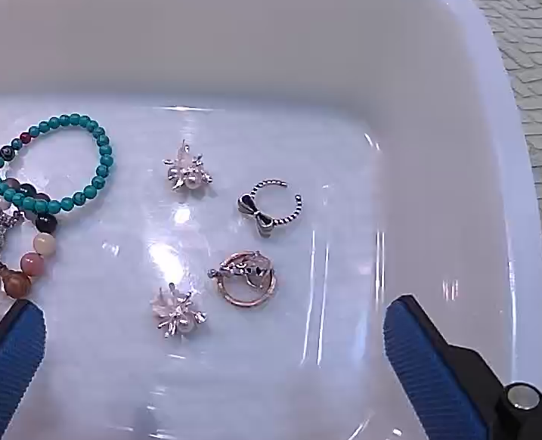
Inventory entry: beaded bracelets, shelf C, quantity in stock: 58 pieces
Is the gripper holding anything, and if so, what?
No, the gripper isn't holding anything.
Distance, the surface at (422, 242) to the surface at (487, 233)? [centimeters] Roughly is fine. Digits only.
4
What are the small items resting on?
They are resting on the bottom of a shiny white plastic bin.
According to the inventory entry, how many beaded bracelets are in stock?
58 pieces
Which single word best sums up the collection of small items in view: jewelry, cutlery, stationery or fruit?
Jewelry
